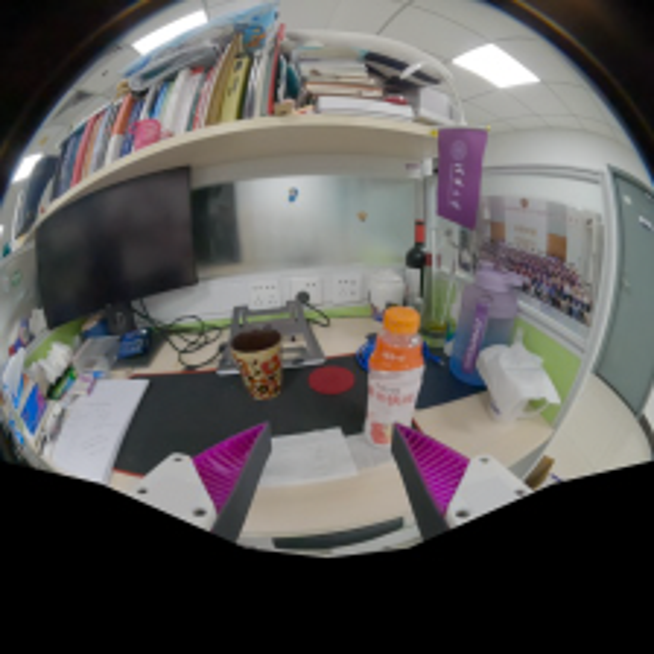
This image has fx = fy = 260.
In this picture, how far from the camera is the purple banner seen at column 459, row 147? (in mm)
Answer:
About 328 mm.
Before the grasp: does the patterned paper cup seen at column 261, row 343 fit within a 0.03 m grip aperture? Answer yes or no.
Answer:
no
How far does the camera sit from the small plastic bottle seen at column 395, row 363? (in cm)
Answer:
25.1 cm.
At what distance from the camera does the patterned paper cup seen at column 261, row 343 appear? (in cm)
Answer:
I'd estimate 45.4 cm.
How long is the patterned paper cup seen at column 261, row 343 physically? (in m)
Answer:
About 0.120 m.
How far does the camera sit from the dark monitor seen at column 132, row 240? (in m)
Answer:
Its depth is about 0.470 m.
